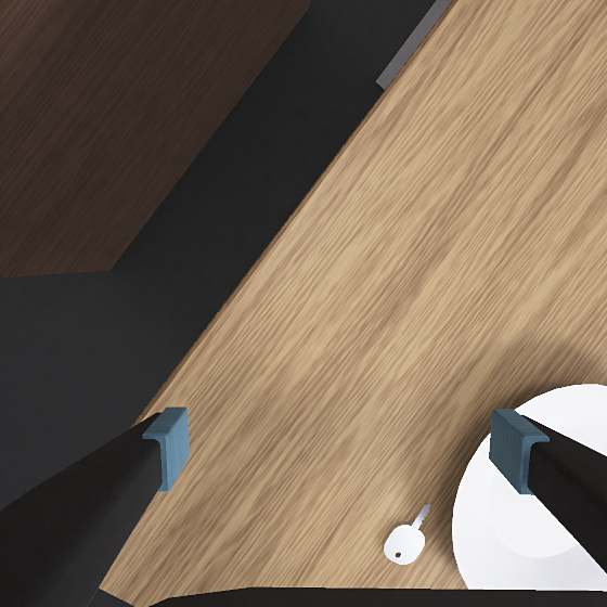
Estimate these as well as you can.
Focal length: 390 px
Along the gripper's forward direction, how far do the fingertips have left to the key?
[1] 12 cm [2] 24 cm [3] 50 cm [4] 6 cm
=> [1]
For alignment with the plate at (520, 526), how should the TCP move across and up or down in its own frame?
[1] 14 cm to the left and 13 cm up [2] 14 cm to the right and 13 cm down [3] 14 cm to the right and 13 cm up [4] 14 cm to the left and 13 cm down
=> [2]
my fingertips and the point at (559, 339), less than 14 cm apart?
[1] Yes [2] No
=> [2]
